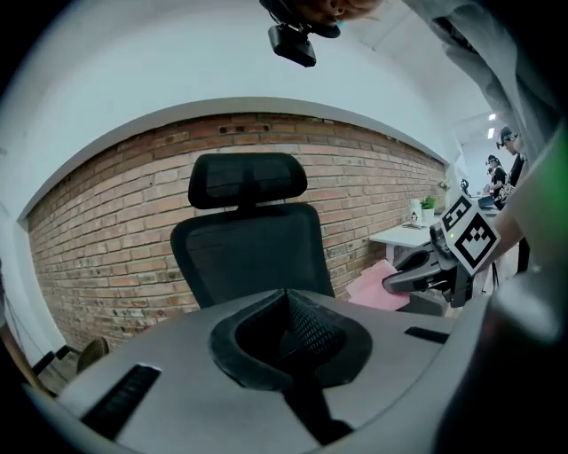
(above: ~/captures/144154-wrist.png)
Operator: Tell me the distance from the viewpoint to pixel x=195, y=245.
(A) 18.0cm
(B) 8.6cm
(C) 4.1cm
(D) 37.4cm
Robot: D
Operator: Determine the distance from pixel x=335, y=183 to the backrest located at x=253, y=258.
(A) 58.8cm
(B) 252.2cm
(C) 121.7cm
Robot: A
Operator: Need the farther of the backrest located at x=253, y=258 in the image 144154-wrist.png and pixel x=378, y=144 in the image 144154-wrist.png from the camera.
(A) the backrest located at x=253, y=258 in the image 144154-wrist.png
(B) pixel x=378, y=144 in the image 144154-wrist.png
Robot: B
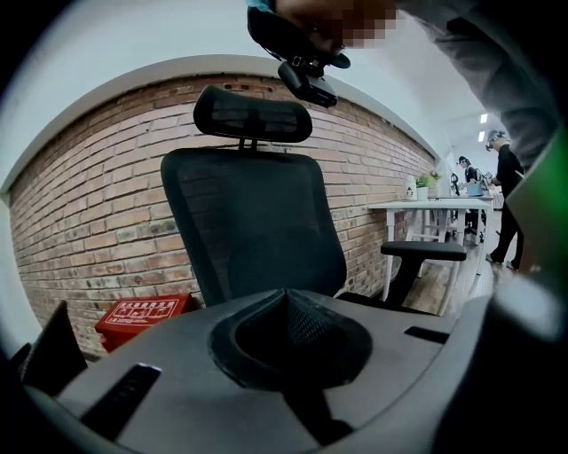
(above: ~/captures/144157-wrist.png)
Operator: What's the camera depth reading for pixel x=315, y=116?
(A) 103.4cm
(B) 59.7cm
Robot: B
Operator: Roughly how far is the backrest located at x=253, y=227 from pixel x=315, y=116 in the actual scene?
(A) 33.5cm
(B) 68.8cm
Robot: B
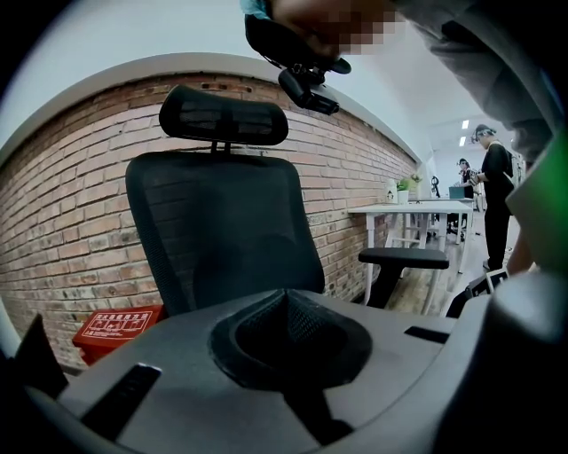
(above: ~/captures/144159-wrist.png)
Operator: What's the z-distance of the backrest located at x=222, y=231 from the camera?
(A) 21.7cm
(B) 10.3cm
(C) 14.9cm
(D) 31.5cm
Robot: D
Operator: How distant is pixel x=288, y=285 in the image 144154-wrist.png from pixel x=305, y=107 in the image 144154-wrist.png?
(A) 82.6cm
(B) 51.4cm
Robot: A
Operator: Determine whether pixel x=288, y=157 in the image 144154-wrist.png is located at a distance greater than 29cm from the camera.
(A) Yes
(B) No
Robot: A
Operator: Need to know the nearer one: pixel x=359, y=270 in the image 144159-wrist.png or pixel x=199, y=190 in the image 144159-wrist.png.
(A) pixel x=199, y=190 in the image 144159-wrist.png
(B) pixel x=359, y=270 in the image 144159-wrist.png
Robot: A
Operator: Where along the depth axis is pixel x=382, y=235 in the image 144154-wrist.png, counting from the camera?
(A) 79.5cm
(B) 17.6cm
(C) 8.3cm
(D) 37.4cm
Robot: A
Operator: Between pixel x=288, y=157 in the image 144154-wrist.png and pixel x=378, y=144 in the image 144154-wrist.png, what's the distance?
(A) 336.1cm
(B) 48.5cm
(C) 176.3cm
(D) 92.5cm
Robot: D
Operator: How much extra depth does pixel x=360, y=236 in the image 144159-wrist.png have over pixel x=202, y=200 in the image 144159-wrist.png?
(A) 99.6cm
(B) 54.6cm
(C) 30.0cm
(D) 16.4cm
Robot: B
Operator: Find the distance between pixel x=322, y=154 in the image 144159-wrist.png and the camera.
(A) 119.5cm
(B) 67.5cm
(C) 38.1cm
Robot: B
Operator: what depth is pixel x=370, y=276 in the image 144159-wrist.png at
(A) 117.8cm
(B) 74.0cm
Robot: B
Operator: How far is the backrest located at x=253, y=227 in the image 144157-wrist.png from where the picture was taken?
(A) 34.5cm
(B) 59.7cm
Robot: A
